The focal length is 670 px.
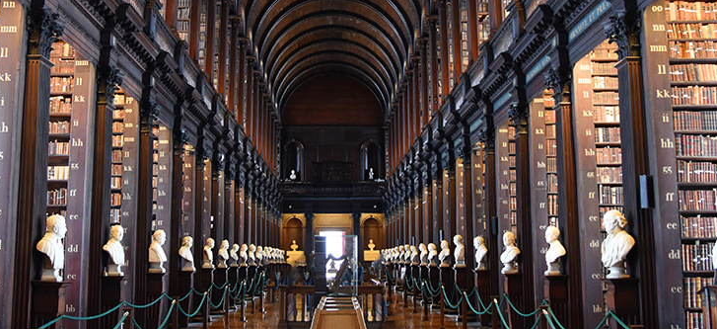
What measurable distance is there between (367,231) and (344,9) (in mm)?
11084

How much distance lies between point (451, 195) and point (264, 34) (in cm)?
1412

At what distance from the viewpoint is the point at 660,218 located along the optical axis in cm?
581

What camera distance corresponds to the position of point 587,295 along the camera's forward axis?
7687 mm

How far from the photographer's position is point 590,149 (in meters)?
7.62

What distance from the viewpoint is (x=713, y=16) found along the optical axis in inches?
269

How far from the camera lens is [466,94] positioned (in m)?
13.0

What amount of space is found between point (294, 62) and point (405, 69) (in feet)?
29.4

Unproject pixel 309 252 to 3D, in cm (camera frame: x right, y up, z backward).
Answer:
(-230, -405, -3080)

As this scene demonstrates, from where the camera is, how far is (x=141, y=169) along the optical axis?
8.87 m

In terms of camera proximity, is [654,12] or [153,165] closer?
[654,12]

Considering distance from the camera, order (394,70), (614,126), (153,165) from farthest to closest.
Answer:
(394,70)
(153,165)
(614,126)

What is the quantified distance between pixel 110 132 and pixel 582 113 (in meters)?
5.44

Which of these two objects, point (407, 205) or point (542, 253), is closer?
point (542, 253)

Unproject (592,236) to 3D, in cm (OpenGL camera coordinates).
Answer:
(263, -81, -766)

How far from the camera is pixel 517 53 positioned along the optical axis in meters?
9.38

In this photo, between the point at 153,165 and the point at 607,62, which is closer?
the point at 607,62

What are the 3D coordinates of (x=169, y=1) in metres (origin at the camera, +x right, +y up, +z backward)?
(-3.08, 2.64, -10.81)

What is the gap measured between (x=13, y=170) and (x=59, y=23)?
1.54m

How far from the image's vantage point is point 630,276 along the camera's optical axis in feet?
20.0

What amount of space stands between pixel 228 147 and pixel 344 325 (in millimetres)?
11943

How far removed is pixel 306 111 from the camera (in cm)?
3591

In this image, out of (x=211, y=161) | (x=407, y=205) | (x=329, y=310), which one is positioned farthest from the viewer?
(x=407, y=205)
